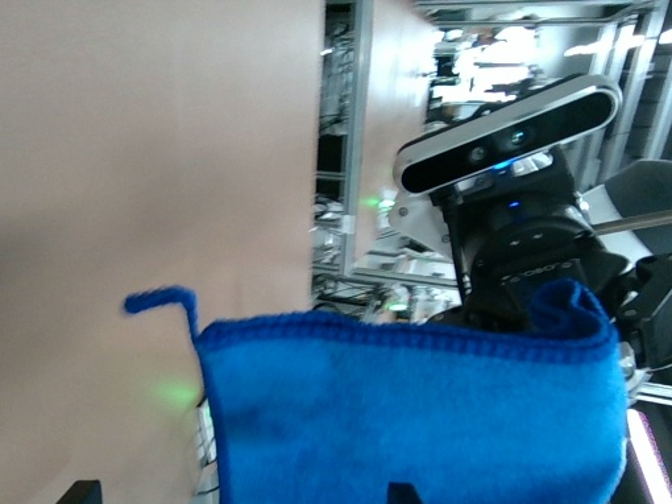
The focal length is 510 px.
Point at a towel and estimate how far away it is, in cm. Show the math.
Pixel: (405, 462)
Edge pixels: (217, 461), (624, 452)
Size in pixels = √((624 - 217)² + (461 - 452)²) = 407 px
True size ≈ 14.7 cm
Depth = focal length × true size / size in pixels = 510 × 14.7 / 407 = 18.4 cm
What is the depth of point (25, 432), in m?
0.593
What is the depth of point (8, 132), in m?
0.508
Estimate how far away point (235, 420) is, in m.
0.194
